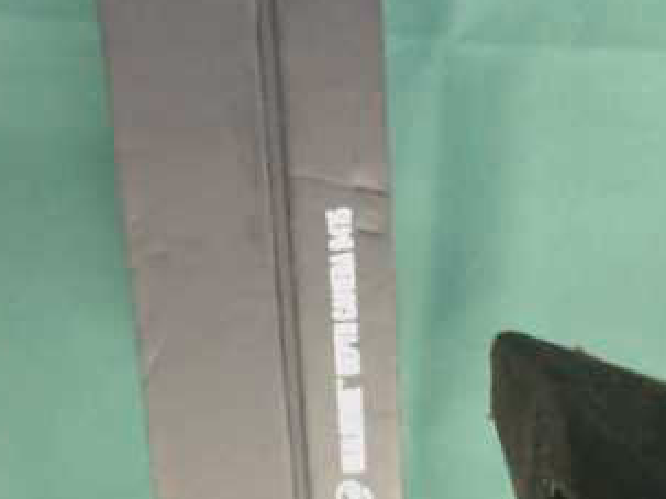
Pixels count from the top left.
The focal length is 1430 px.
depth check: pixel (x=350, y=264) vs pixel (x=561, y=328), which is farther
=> pixel (x=561, y=328)
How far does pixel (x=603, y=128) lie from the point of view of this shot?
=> 0.369 m
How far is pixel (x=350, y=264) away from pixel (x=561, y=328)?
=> 0.118 m
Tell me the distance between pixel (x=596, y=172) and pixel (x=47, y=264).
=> 0.146 m
